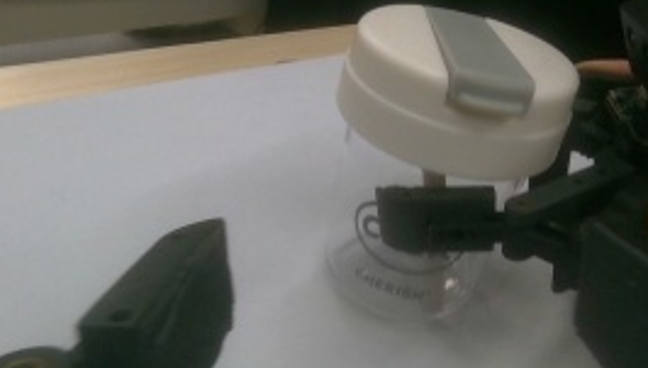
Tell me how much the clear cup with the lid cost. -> I can't tell the cup's price from the photo.
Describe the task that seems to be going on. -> A robot seems to be handling or reaching for a clear, lidded cup on a white surface.
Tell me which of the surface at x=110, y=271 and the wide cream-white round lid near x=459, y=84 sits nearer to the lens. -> the wide cream-white round lid near x=459, y=84
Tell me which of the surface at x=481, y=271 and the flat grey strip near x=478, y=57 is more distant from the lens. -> the surface at x=481, y=271
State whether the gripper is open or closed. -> It looks open.
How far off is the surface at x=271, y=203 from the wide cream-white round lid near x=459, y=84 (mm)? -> 151 mm
